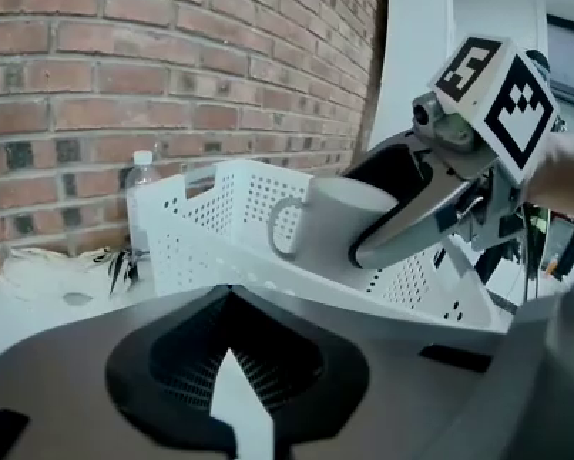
> Give me the depth of the surface at <204, 131>. Roughly is fine.
Depth: 0.37 meters.
> I'm checking: the surface at <221, 73> further than 0.58 meters from the camera? Yes or no?
no
> i need the depth for the surface at <376, 157>
Roughly is fine.
Looks like 0.21 meters.
> The surface at <114, 6>: how much farther than the surface at <71, 12>? Roughly is fine.
0.04 meters behind.
> depth of the surface at <84, 63>
Roughly is fine.
About 0.15 meters from the camera.
